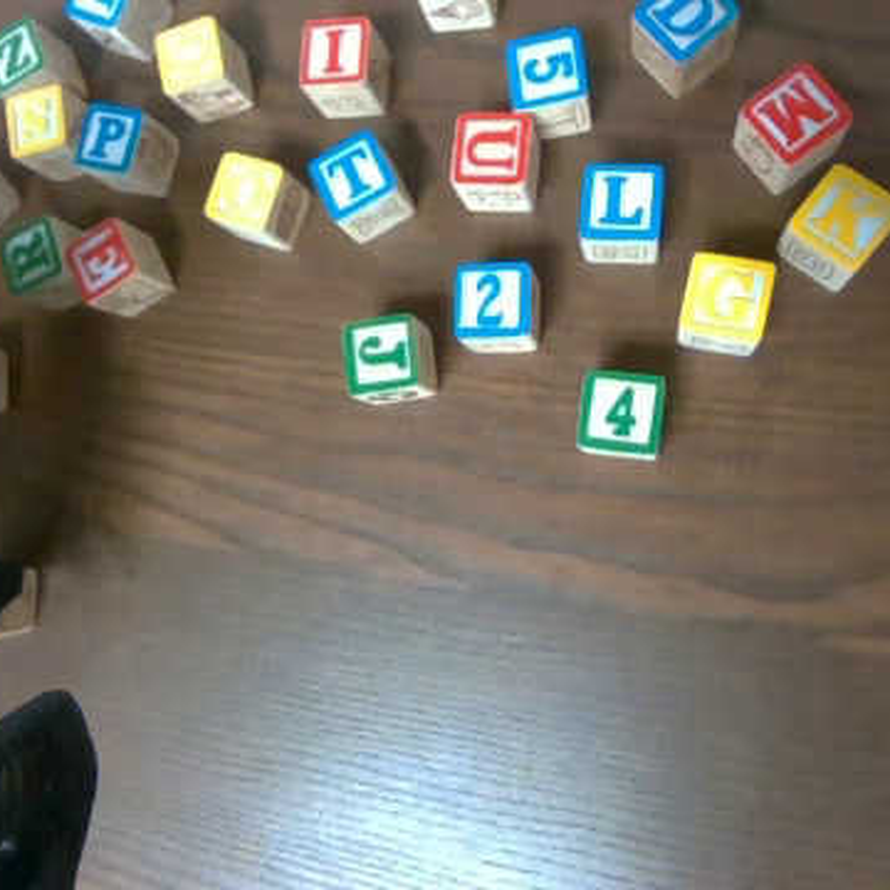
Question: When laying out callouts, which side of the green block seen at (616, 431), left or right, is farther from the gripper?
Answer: right

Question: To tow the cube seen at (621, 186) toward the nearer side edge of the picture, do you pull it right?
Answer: yes

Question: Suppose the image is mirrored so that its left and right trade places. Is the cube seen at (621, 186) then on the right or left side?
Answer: left

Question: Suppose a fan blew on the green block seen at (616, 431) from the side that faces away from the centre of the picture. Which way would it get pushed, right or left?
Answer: left

